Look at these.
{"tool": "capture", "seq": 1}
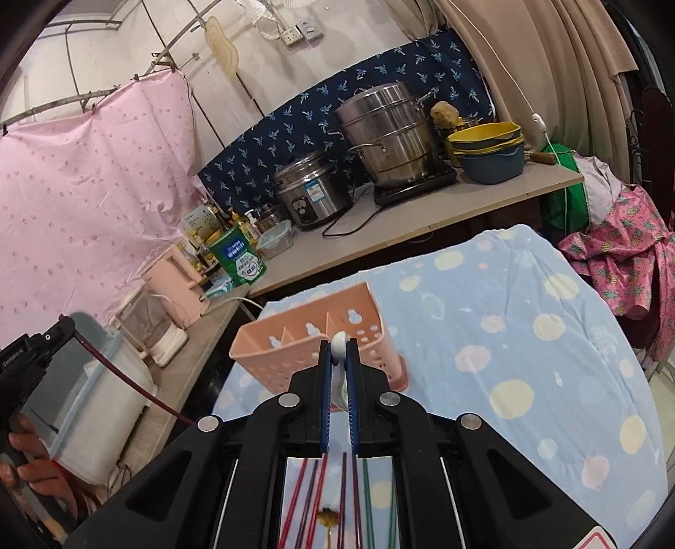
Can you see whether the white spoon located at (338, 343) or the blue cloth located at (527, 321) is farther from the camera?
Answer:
the blue cloth
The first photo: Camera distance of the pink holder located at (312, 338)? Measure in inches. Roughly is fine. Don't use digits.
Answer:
ten inches
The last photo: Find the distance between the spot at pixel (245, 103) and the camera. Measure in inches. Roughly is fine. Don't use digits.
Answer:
forty inches
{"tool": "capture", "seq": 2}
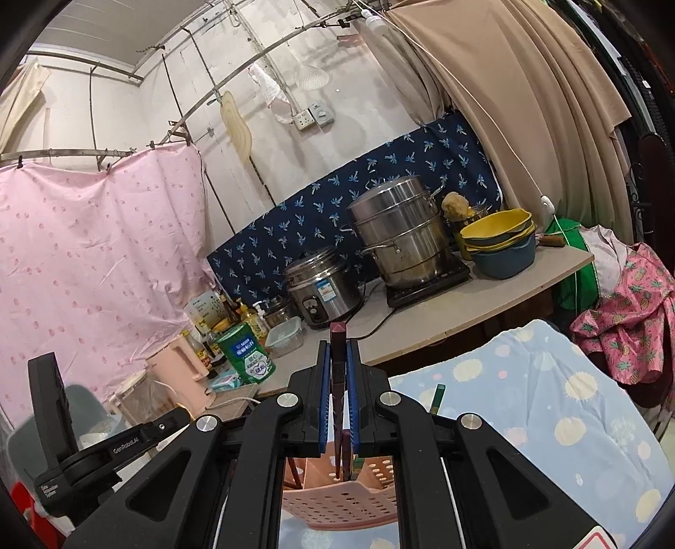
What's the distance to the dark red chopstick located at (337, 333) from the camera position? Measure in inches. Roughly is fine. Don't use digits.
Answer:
five inches
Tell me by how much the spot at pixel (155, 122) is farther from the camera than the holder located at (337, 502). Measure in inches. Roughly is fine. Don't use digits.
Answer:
thirty-six inches
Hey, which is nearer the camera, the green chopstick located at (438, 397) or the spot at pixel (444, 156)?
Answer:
the green chopstick located at (438, 397)
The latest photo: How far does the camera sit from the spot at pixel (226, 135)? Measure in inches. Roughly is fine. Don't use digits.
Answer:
forty-five inches
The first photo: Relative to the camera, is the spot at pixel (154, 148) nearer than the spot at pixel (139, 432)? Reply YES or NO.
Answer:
NO
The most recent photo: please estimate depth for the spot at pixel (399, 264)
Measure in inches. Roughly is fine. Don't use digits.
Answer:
thirty inches
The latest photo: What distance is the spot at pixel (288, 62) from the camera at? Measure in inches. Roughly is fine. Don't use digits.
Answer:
thirty-nine inches
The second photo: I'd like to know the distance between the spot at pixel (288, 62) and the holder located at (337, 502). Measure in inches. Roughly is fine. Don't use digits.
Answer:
sixty-four inches
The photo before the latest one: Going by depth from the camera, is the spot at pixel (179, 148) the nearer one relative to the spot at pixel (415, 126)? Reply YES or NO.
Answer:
NO
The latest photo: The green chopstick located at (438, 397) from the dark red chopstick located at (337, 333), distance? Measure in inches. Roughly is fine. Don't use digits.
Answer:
five inches
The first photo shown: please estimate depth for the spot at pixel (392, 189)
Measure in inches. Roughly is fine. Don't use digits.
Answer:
thirty-one inches
